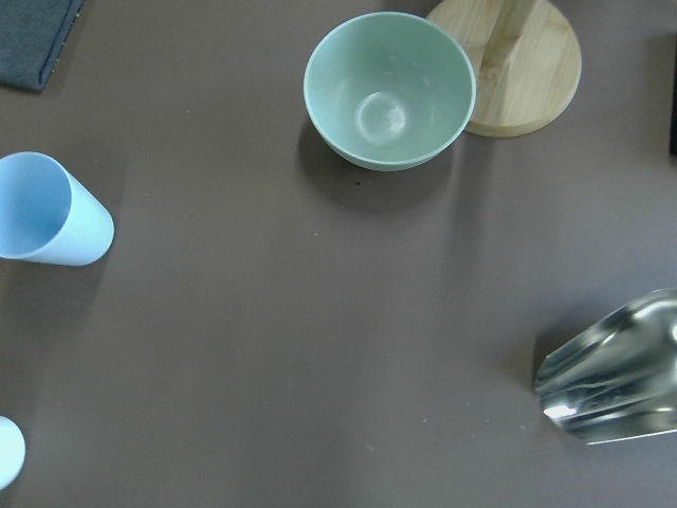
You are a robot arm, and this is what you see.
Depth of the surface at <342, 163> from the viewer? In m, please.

The surface at <342, 163> lies at roughly 0.432 metres from the camera.

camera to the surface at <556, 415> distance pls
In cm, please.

The estimated depth of the surface at <556, 415> from the camera is 37.1 centimetres.

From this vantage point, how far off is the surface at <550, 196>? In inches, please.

The distance between the lens and the surface at <550, 196> is 16.6 inches.

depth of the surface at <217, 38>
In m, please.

In camera coordinates, the surface at <217, 38> has a depth of 0.462 metres.

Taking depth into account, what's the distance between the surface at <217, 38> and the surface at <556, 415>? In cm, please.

The distance from the surface at <217, 38> to the surface at <556, 415> is 44.0 centimetres.

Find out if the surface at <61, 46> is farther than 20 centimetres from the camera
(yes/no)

Yes

